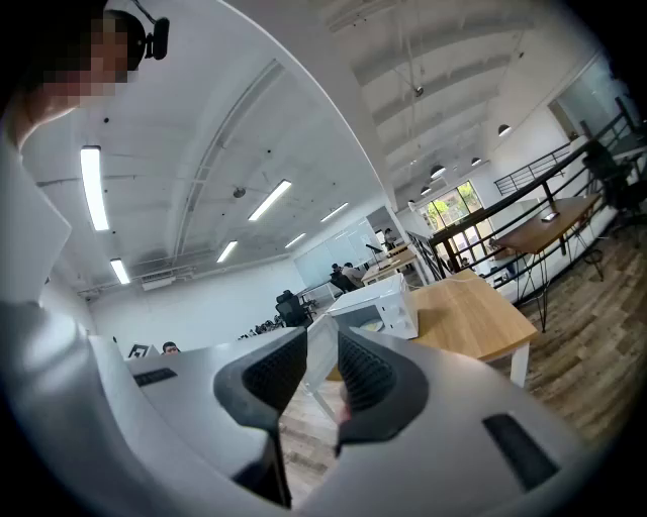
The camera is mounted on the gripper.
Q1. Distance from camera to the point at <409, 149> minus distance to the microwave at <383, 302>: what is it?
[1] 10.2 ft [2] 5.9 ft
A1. 1

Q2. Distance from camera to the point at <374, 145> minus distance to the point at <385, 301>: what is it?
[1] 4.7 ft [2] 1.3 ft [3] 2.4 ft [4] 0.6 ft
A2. 3

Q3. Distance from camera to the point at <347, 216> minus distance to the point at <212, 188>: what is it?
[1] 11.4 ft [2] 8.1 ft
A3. 1

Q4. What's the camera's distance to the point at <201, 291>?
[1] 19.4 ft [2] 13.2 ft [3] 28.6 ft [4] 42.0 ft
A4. 2

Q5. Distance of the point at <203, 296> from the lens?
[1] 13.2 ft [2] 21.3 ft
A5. 1

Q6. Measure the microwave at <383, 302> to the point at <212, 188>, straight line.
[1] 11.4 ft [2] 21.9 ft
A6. 1

